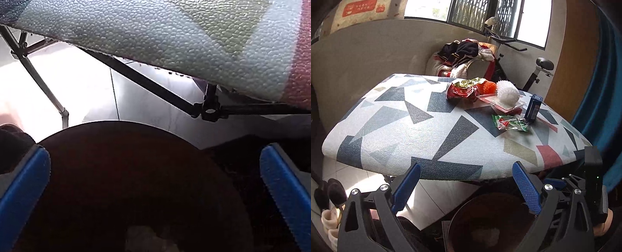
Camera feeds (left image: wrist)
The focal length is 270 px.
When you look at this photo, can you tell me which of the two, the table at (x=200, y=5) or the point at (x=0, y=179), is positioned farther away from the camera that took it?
The table at (x=200, y=5) lies farther out.
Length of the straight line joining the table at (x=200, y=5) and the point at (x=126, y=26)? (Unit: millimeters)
Close to 38 millimeters.
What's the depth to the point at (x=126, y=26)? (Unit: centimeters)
Estimated at 12.4 centimeters.
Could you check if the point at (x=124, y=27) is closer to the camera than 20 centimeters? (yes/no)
Yes.
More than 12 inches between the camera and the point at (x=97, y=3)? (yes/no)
No.
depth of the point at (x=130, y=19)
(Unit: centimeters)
It's 12.4 centimeters away.
